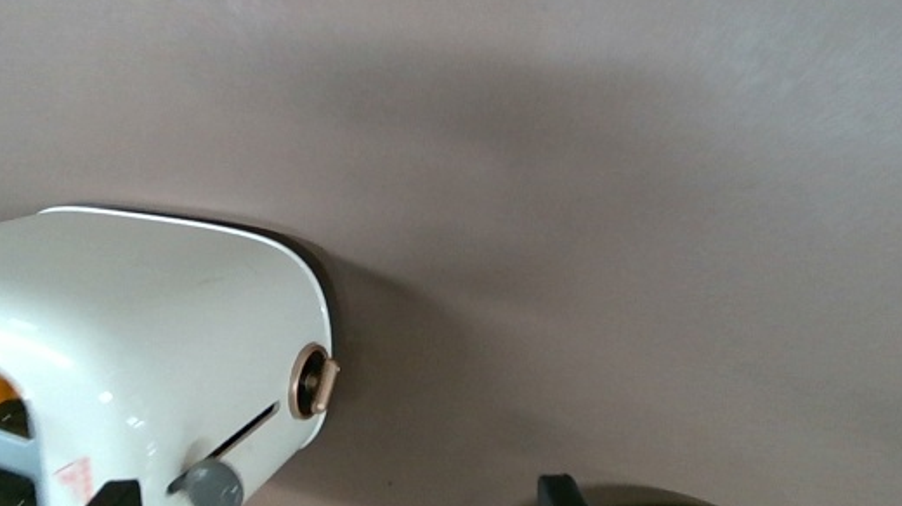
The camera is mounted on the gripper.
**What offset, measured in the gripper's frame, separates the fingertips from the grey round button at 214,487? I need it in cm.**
5.8 to the left, 5.4 down and 9.5 forward

